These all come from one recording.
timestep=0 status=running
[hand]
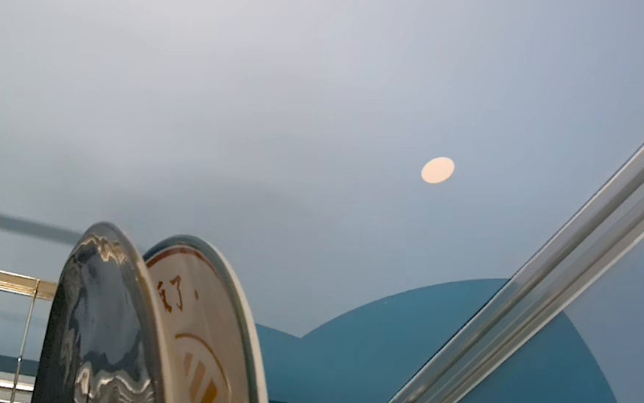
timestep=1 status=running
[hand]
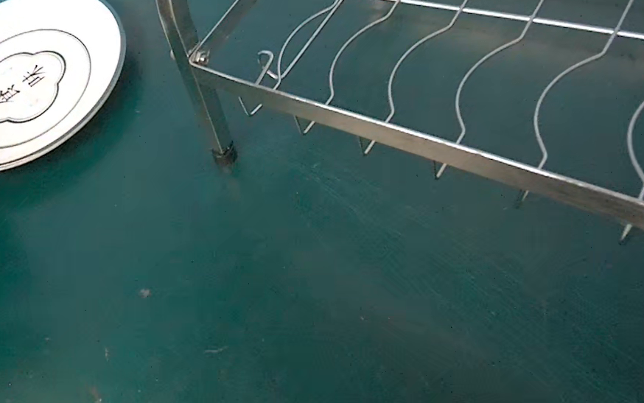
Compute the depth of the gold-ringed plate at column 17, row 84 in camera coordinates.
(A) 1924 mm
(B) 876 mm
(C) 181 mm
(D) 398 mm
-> D
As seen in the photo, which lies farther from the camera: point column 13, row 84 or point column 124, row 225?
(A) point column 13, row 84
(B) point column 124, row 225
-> A
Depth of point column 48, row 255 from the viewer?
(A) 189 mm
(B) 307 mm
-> B
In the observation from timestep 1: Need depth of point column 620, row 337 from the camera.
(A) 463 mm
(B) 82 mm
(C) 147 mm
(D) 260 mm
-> D
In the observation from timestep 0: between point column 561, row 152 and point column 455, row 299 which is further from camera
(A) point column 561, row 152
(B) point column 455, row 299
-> B
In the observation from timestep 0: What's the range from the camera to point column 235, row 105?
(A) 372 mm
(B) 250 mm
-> A
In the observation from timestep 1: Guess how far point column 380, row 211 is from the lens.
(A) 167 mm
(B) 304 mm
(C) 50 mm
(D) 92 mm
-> B
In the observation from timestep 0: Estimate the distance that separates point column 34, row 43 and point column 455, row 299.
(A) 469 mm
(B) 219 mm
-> A
